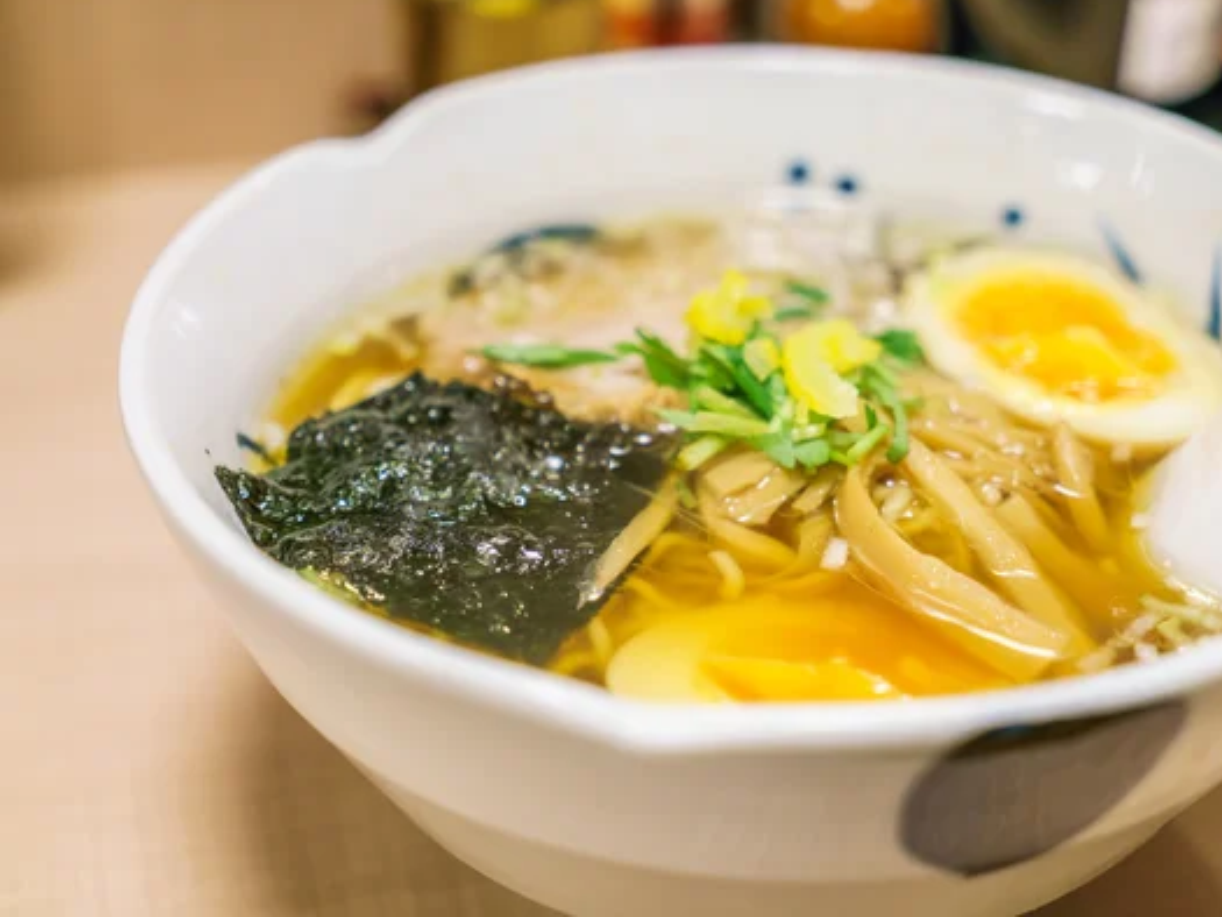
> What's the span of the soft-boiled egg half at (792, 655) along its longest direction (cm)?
5.0
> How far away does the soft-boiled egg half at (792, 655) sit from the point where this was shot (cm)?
25.5
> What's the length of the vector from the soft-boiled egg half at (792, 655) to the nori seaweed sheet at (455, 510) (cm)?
5.4
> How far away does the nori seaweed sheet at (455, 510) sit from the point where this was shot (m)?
0.274
